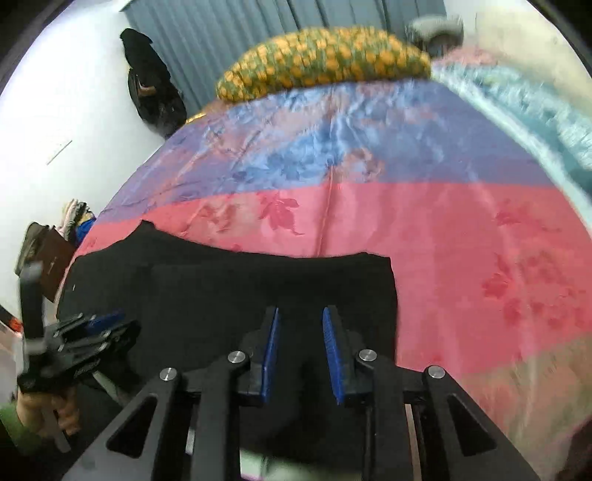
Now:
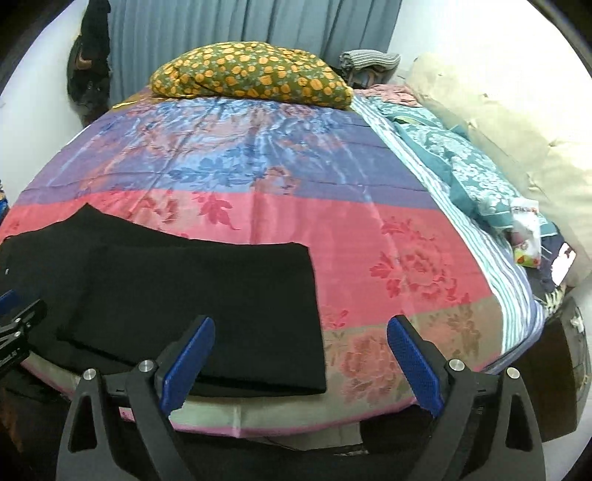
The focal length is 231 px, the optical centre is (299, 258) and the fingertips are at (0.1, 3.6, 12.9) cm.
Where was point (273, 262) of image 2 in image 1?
[339, 280]
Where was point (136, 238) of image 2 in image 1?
[182, 255]
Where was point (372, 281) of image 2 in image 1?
[485, 302]
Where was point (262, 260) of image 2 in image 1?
[323, 279]
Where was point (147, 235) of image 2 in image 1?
[194, 250]
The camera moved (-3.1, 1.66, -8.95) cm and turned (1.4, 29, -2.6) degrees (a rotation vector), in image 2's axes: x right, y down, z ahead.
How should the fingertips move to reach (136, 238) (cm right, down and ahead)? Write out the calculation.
In image 1: (182, 255)
Lens distortion: too large to triangulate
Depth by eye ~ 24.8 cm
Right of the camera ~ -21.6 cm
Down from the camera ~ -2.6 cm
Offset = (right, down, depth) - fingertips = (-21.6, -2.6, 24.8) - (0.1, 3.6, 12.9) = (-21.7, -6.2, 11.9) cm
Between the fingers? no
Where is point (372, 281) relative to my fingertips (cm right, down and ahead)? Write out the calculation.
In image 1: (485, 302)
Lens distortion: too large to triangulate
Depth by eye ~ 29.9 cm
Right of the camera ~ 9.8 cm
Down from the camera ~ 3.1 cm
Offset = (right, down, depth) - fingertips = (9.8, 3.1, 29.9) - (0.1, 3.6, 12.9) = (9.7, -0.5, 17.0) cm
Between the fingers? no
